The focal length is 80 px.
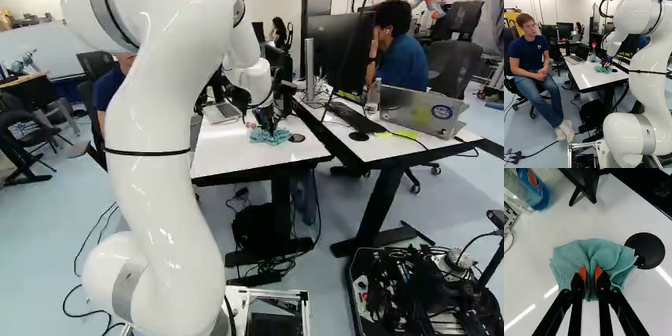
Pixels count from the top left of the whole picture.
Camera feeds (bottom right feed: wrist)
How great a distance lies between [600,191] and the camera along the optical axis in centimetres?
24.8

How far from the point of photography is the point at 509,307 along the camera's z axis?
0.258 metres

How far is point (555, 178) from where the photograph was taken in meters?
0.302

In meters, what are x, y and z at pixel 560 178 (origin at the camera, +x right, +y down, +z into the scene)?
(-0.097, -0.257, 0.297)

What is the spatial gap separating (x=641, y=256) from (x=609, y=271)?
9.9 cm

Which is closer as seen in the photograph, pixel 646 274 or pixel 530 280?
pixel 646 274

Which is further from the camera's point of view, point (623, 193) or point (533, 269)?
point (533, 269)

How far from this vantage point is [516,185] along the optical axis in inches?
8.00

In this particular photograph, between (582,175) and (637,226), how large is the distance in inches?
6.41

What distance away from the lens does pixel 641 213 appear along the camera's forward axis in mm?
209

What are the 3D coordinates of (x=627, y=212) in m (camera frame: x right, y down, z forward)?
(0.103, -0.104, 0.219)

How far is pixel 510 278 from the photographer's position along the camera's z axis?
0.907 ft

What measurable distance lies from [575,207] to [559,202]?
0.061 meters

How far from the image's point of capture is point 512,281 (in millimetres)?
273

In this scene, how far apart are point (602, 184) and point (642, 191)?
114 millimetres

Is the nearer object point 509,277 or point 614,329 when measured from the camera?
point 614,329

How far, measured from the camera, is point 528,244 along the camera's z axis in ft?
0.924

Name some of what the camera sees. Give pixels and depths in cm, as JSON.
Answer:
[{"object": "round black disc", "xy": [646, 251], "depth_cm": 19.2}, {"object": "towel", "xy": [609, 253], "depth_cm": 15.7}]
